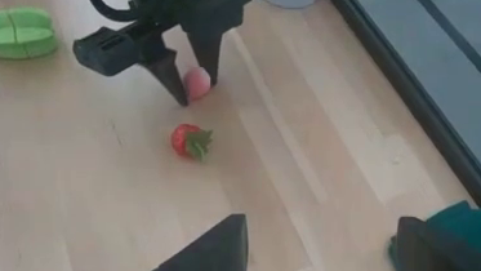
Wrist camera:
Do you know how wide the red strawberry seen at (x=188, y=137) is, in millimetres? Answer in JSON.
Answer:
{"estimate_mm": 35}
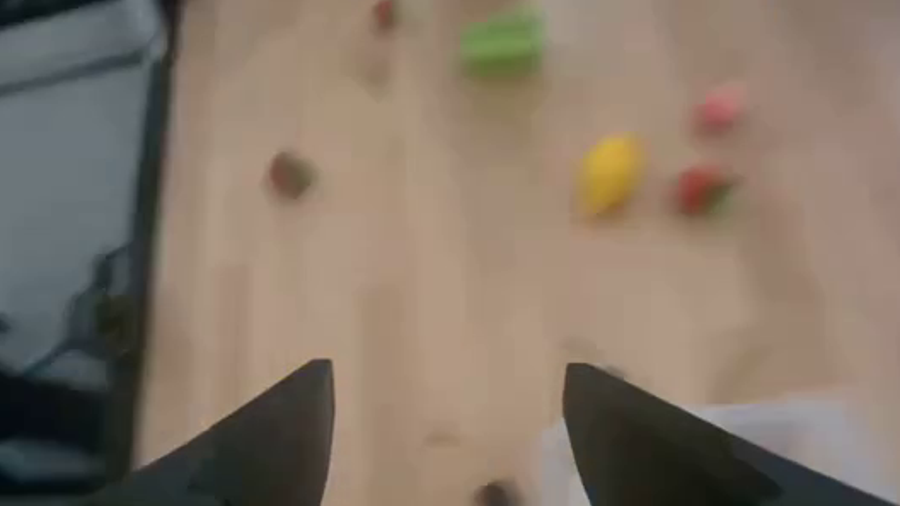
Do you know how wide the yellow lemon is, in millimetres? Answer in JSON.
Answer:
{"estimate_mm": 42}
